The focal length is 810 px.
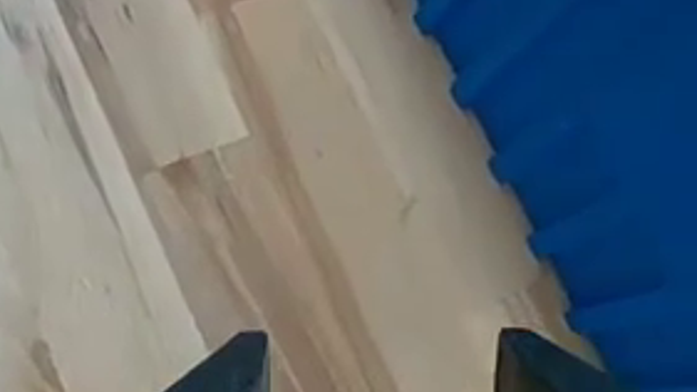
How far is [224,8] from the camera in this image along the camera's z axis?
29.2 centimetres

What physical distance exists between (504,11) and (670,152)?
7.7 centimetres

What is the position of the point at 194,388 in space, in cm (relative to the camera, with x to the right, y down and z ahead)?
(-1.7, 2.1, 8.5)

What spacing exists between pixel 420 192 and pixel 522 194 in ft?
0.130

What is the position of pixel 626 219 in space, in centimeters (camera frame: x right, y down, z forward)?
(8.6, 0.8, 25.4)

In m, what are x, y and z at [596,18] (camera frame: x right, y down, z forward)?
(0.070, -0.050, 0.234)

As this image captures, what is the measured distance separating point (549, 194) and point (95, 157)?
0.510 ft

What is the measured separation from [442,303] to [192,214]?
93 mm

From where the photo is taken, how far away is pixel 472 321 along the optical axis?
0.942 feet

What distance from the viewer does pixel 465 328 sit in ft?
0.934

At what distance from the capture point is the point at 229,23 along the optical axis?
0.290 meters

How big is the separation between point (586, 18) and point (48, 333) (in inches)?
7.20

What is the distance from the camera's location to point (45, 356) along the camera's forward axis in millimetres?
233

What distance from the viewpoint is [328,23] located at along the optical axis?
0.305 meters

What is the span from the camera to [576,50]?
247 mm

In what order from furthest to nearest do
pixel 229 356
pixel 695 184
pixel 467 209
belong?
pixel 467 209, pixel 695 184, pixel 229 356

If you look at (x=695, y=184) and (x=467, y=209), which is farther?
(x=467, y=209)

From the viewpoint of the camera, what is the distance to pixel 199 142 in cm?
27.2

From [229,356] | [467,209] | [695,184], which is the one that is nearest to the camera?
[229,356]

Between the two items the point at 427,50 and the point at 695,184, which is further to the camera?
the point at 427,50

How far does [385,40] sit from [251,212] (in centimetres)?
8.9

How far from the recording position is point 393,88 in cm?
30.6
